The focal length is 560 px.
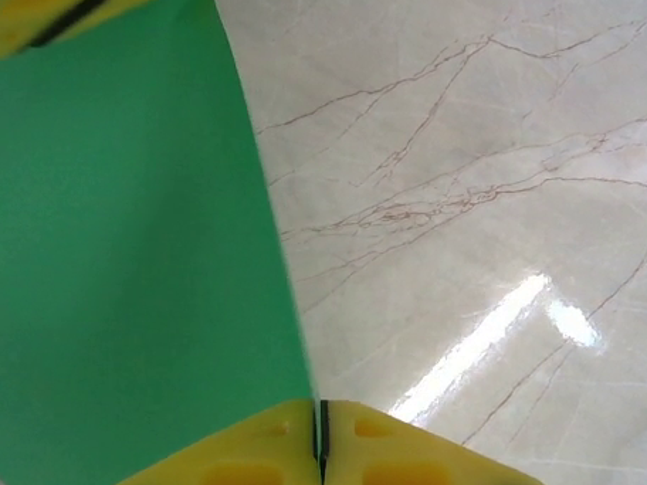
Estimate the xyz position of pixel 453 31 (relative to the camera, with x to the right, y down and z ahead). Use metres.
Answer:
(0.031, -0.051, 0.132)

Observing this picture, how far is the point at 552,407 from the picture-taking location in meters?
0.14

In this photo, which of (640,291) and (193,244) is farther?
(640,291)

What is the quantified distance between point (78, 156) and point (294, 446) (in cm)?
7.7

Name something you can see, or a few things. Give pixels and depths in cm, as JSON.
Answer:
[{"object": "sheet", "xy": [85, 277], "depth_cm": 11.6}]

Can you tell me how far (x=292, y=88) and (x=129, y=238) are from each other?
0.160ft

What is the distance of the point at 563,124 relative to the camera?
13.8cm

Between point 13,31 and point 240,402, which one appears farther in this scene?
point 240,402

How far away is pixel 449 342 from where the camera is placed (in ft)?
0.43

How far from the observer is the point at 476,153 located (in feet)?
0.44

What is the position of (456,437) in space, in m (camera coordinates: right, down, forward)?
(0.031, 0.046, 0.133)

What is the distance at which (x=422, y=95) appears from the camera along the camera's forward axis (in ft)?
0.43

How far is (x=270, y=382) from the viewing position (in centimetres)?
12.4

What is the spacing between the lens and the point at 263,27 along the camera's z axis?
0.404 feet

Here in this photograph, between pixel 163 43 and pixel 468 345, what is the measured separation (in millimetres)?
98

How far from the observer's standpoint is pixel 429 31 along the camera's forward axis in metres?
0.13

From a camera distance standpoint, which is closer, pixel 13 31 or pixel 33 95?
pixel 13 31

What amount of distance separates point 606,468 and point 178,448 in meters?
0.10
